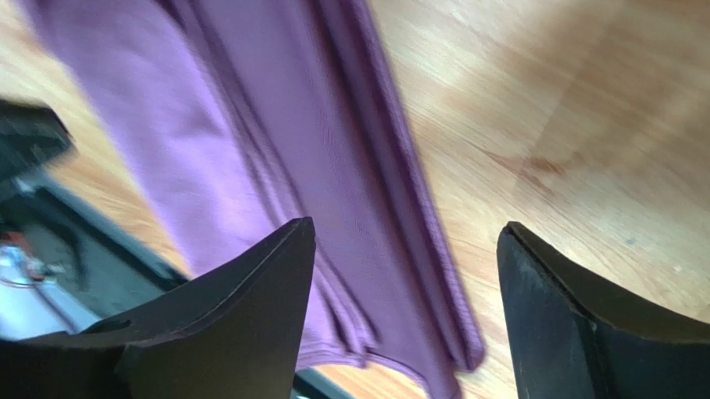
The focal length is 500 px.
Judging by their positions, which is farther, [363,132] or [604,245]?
[363,132]

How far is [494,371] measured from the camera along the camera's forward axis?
213 mm

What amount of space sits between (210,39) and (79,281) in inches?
12.29

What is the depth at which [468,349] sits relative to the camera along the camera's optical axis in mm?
213

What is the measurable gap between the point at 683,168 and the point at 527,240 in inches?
1.84

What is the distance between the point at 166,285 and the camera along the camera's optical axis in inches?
14.27

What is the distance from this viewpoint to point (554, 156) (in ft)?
0.462

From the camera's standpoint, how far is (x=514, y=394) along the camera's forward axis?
21.5 cm

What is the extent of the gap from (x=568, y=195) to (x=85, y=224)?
13.81 inches

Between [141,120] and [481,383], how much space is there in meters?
0.195

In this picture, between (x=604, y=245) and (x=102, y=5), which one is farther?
(x=102, y=5)

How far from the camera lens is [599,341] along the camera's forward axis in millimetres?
67

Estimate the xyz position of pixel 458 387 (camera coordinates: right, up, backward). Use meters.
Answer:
(0.048, -0.087, -0.232)

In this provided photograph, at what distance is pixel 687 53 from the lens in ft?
0.350

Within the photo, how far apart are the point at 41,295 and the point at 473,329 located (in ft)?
1.496

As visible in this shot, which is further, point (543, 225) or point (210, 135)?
point (210, 135)

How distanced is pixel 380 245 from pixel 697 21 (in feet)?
0.441

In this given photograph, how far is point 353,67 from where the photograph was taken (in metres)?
0.163

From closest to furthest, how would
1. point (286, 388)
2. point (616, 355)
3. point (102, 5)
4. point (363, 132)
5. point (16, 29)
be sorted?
point (616, 355) → point (286, 388) → point (363, 132) → point (102, 5) → point (16, 29)

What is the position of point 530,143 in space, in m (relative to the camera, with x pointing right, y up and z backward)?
(0.052, 0.016, -0.143)

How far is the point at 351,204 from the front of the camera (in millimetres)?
202

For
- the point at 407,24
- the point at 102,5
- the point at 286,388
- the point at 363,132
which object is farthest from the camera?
the point at 102,5

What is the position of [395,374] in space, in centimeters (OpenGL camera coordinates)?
(2.1, -8.9, -26.0)
